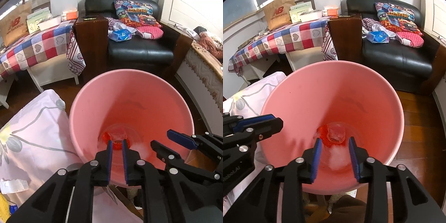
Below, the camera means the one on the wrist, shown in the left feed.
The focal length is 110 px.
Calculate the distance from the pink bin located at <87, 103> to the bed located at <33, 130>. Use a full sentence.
The bed located at <33, 130> lies at a distance from the pink bin located at <87, 103> of about 13.0 cm.
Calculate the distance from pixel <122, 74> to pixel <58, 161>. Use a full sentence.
Pixel <58, 161> lies at a distance from pixel <122, 74> of about 21.3 cm.
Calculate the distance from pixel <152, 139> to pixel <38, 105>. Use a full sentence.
Pixel <38, 105> lies at a distance from pixel <152, 139> of about 32.6 cm.
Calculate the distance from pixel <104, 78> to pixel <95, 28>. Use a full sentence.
Pixel <95, 28> lies at a distance from pixel <104, 78> of about 45.9 cm.
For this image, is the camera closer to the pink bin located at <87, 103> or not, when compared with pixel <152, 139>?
Yes.
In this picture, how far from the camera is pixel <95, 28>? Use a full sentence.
In camera coordinates, pixel <95, 28> has a depth of 44.3 cm.
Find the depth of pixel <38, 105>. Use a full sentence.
From the viewpoint of this photo, pixel <38, 105> is 18.9 cm away.
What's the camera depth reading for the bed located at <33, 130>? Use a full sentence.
From the viewpoint of this photo, the bed located at <33, 130> is 16.9 cm away.
